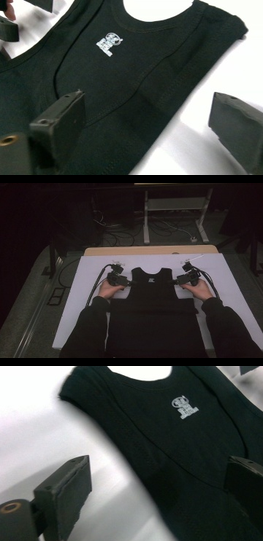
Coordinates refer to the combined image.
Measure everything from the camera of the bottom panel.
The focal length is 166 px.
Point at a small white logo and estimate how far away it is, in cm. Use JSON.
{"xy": [185, 407], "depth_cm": 17.4}
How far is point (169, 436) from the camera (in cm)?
14.9
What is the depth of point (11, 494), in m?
0.093
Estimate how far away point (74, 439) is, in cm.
11.9
